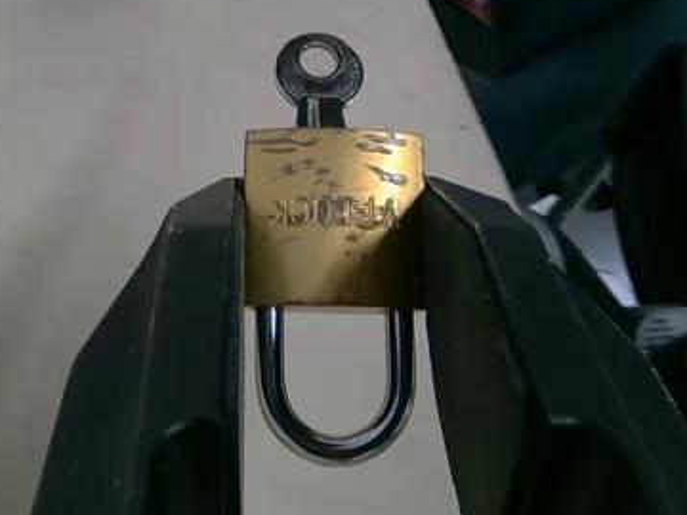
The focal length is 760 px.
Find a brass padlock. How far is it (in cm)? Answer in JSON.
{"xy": [331, 191], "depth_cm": 9.3}
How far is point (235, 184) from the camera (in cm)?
9.7
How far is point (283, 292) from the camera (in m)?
0.088
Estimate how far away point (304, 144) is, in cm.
9.5
